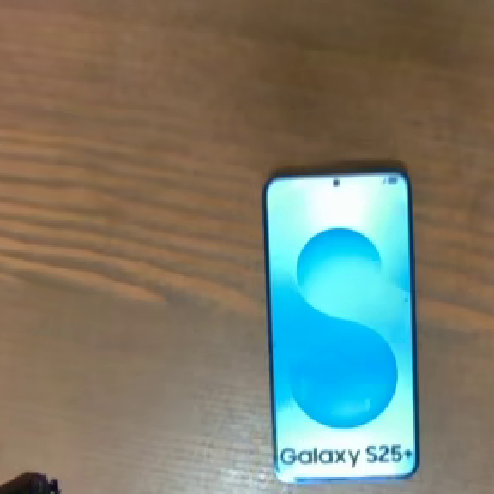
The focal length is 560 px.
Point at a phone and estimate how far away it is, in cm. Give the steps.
Pixel: (340, 230)
Opposite edges: (336, 173), (347, 479)
Apparent size = √((347 − 336)² + (479 − 173)²) = 306 px
Actual size ≈ 15.6 cm
Distance from the camera = focal length × actual size / apparent size = 560 × 15.6 / 306 = 28.5 cm
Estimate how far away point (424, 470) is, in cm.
29.6
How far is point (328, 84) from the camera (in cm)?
28.7
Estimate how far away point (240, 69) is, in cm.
28.8
